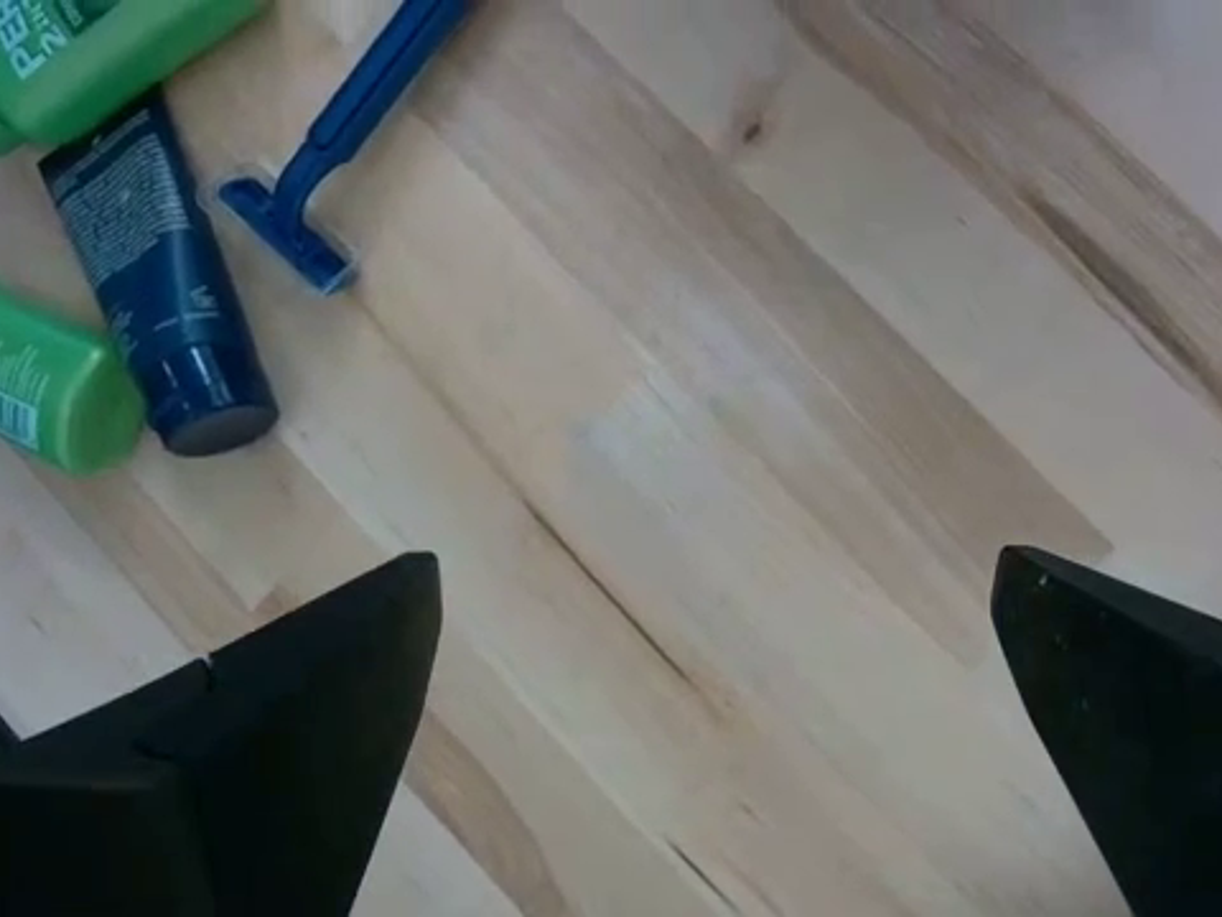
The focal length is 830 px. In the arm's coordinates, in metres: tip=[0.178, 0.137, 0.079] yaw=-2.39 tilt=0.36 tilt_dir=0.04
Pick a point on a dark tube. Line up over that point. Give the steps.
Dark tube: pixel (115, 177)
Where the gripper would land: (806, 485)
Error right in the picture: about -0.182 m
Error up in the picture: about 0.077 m
Picture right, in the arm's axes = (cos(yaw), sin(yaw)) = (cos(-2.39), sin(-2.39)) = (-0.731, -0.683)
Picture up, in the arm's axes = (-sin(yaw), cos(yaw)) = (0.683, -0.731)
Move = error right * picture right + error up * picture up = -0.182 * (-0.731, -0.683) + 0.077 * (0.683, -0.731) = (0.186, 0.068) m
Goal = tip + move = (0.178, 0.137) + (0.186, 0.068) = (0.364, 0.205) m
Length of the move = sqrt(0.186^2 + 0.068^2) = 0.198 m
Already lined up (within 0.02 m)? 0.198 >= 0.02, so no
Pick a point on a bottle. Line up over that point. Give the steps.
Bottle: pixel (3, 360)
Where the gripper would land: (806, 485)
Error right in the picture: about -0.204 m
Error up in the picture: about 0.029 m
Picture right, in the arm's axes = (cos(yaw), sin(yaw)) = (cos(-2.39), sin(-2.39)) = (-0.731, -0.683)
Picture up, in the arm's axes = (-sin(yaw), cos(yaw)) = (0.683, -0.731)
Move = error right * picture right + error up * picture up = -0.204 * (-0.731, -0.683) + 0.029 * (0.683, -0.731) = (0.169, 0.118) m
Goal = tip + move = (0.178, 0.137) + (0.169, 0.118) = (0.347, 0.255) m
Length of the move = sqrt(0.169^2 + 0.118^2) = 0.206 m
Already lined up (within 0.02 m)? 0.206 >= 0.02, so no
